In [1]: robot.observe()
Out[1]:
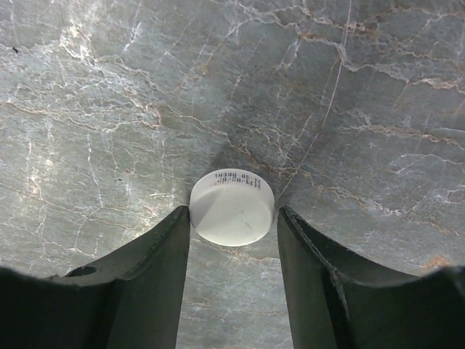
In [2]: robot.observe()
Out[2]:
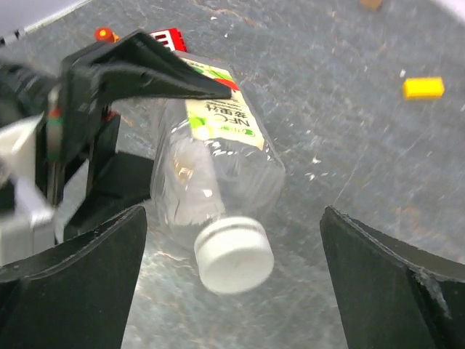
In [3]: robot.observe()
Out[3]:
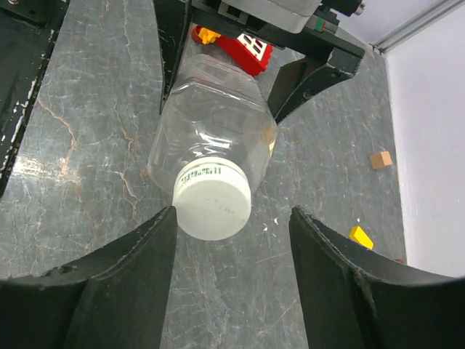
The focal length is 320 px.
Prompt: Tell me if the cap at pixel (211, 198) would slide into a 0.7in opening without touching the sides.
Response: no

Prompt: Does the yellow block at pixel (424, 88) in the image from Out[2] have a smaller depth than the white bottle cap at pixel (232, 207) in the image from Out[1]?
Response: no

